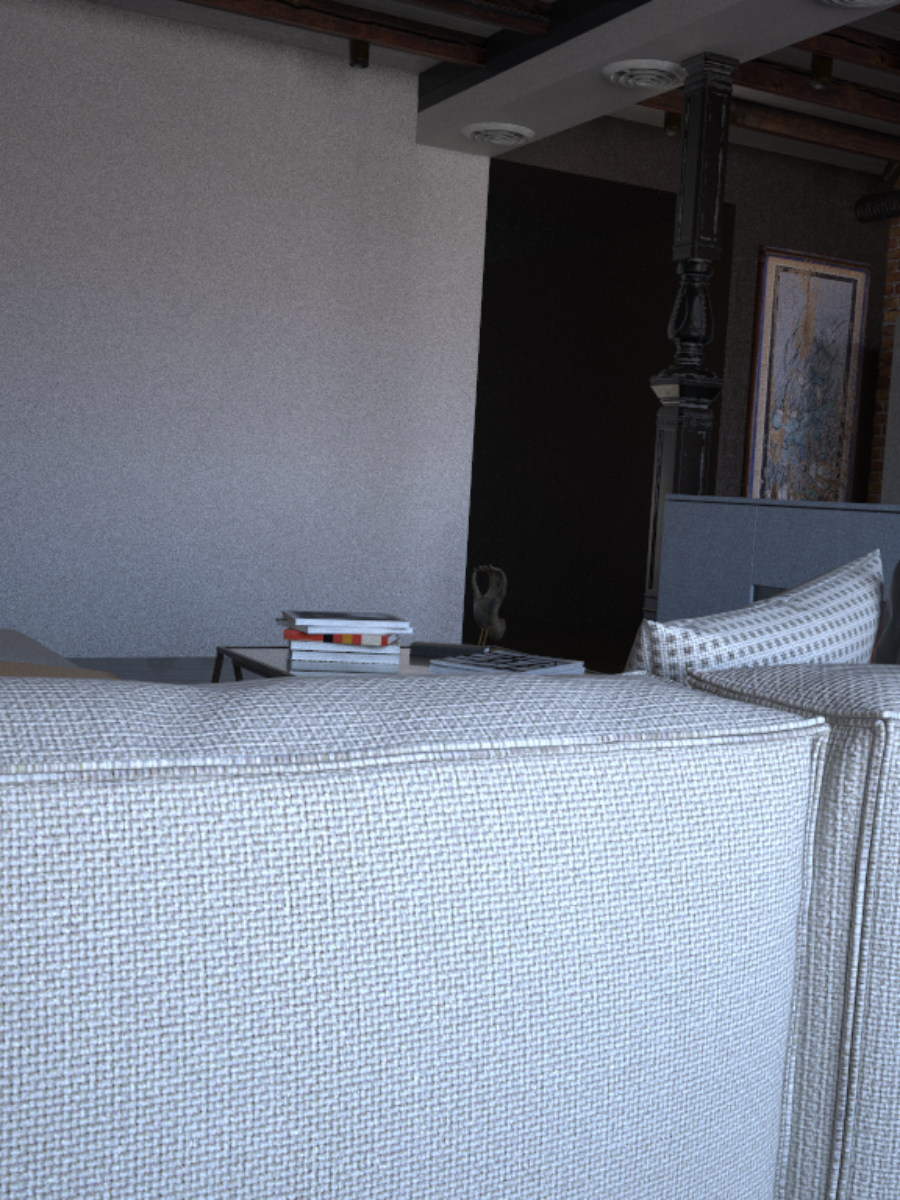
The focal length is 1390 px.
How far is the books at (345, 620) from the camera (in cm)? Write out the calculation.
Opposite edges: (279, 620), (409, 624)
Real size ≈ 30.4 cm
Size in the image = sqrt((409 - 279)^2 + (624 - 620)^2) = 130 px
Depth = focal length * real size / size in the image = 1390 * 30.4 / 130 = 325.0 cm
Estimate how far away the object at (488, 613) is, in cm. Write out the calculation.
Opposite edges: (484, 564), (484, 651)
Real size ≈ 22.0 cm
Size in the image = 651 - 564 = 87 px
Depth = focal length * real size / size in the image = 1390 * 22.0 / 87 = 351.5 cm
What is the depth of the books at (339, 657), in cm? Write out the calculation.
Opposite edges: (290, 657), (399, 657)
Real size ≈ 25.5 cm
Size in the image = 399 - 290 = 109 px
Depth = focal length * real size / size in the image = 1390 * 25.5 / 109 = 325.2 cm
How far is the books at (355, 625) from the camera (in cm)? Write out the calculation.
Opposite edges: (283, 626), (411, 627)
Real size ≈ 29.7 cm
Size in the image = sqrt((411 - 283)^2 + (627 - 626)^2) = 128 px
Depth = focal length * real size / size in the image = 1390 * 29.7 / 128 = 322.5 cm
